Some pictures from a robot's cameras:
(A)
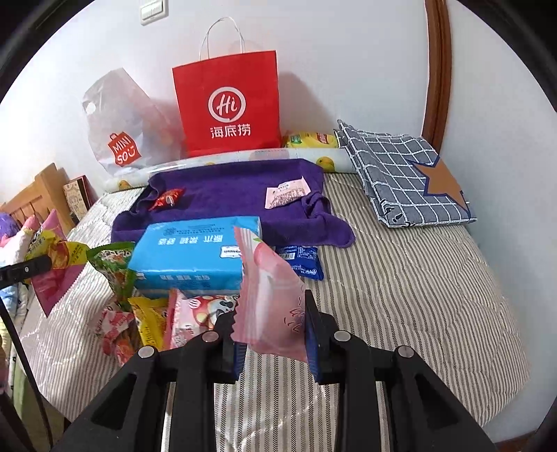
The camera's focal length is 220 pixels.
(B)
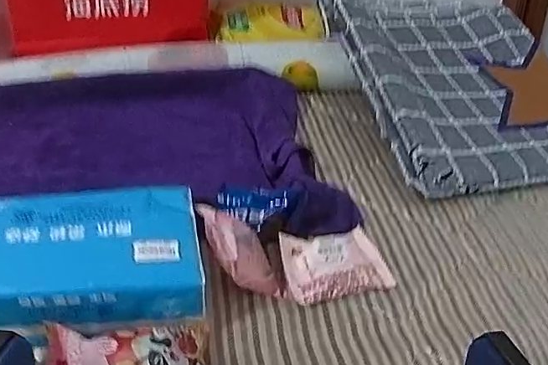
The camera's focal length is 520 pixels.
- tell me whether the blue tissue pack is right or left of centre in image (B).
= left
